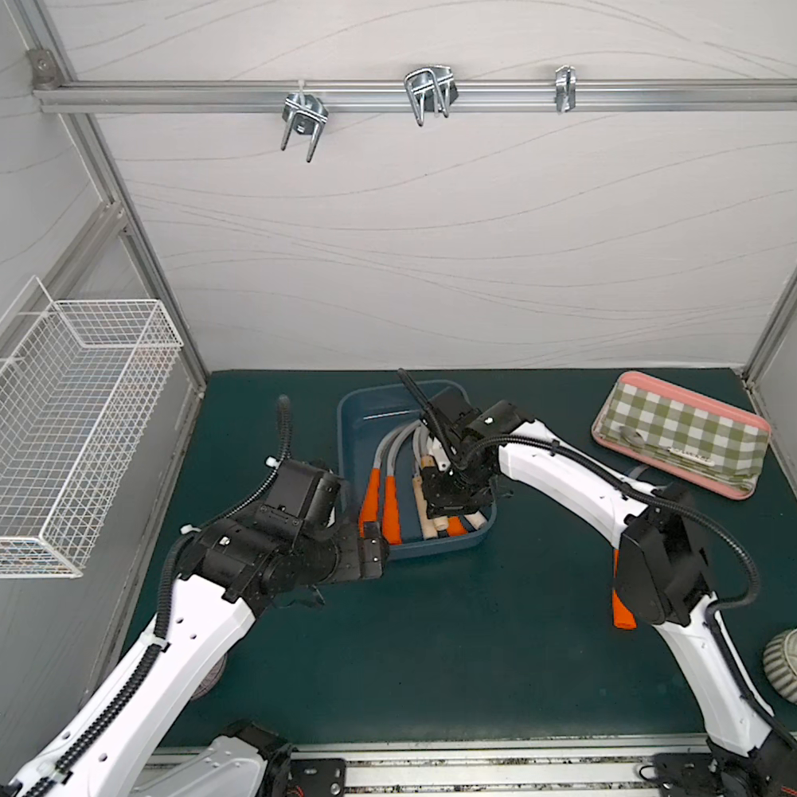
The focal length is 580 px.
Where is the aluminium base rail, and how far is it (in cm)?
(688, 781), 74.9 cm
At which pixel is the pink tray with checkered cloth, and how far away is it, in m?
(685, 433), 1.135 m
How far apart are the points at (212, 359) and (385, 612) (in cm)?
66.9
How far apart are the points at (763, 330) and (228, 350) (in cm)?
110.5
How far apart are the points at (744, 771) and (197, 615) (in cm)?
61.1
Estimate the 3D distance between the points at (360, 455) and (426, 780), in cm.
54.3
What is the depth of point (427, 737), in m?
0.81
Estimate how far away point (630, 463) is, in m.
1.10
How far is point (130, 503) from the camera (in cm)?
108.0
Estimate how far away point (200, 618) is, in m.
0.47
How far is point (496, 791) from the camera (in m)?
0.77
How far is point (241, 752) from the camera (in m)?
0.63
